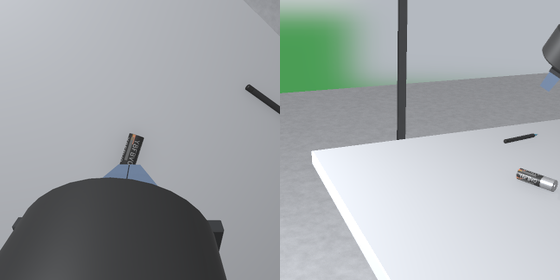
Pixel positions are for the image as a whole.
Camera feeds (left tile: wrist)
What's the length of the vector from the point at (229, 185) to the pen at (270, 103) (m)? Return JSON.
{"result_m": 0.138}
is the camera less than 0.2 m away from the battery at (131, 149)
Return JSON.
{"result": false}
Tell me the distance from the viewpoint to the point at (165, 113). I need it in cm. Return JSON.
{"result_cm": 32.2}
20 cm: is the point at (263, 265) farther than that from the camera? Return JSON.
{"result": true}
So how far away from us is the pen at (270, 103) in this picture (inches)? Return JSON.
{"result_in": 13.0}
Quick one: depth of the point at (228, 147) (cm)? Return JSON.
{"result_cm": 33.1}
